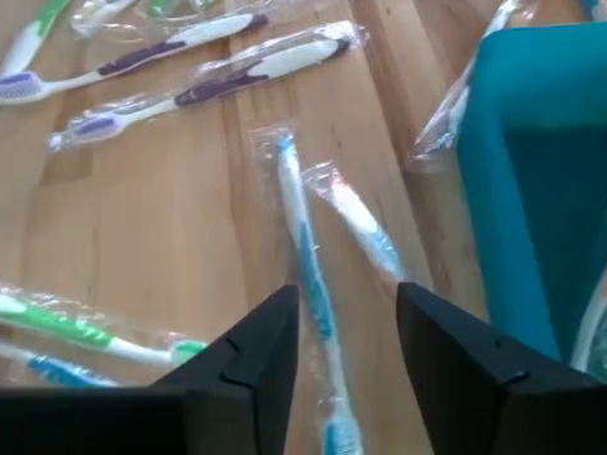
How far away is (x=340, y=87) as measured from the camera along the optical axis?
0.845 ft

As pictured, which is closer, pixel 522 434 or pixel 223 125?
pixel 522 434

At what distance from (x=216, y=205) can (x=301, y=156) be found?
0.186ft

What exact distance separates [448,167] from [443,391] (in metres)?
0.175

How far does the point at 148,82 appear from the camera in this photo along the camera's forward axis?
0.890 ft

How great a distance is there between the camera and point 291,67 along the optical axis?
0.264 m

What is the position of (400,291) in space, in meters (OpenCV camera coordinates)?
(0.024, 0.016, 0.100)

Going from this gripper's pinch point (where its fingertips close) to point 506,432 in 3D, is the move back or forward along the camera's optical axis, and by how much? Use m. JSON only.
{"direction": "back", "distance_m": 0.053}

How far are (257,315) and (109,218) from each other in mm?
182

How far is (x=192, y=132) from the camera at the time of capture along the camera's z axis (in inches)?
9.96

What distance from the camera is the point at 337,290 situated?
20.6cm

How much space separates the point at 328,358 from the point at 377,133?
0.132m

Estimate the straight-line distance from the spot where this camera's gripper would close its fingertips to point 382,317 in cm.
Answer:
9.6

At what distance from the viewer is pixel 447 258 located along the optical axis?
207 millimetres

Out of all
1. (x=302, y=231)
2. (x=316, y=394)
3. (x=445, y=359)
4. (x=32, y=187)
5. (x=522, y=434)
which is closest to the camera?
(x=522, y=434)

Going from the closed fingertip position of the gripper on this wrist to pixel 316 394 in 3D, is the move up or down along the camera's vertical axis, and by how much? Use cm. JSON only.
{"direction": "down", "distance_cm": 5.8}

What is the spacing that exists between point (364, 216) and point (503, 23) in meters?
0.165

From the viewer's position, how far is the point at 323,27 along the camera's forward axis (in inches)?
10.97

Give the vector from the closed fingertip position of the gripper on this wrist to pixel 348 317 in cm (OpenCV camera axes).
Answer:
(0.8, 2.6, 9.1)

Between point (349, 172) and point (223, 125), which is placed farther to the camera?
point (223, 125)

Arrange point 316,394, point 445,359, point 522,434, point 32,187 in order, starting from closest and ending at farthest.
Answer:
point 522,434, point 445,359, point 316,394, point 32,187

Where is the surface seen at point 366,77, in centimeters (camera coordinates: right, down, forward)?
(4.0, -9.6, 25.9)

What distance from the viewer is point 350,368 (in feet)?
0.623

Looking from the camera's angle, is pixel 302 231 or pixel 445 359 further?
pixel 302 231

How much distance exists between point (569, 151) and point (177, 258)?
22.2 centimetres

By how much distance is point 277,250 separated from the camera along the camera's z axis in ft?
0.711

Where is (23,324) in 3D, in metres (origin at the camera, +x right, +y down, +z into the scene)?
(-0.140, 0.049, 0.207)
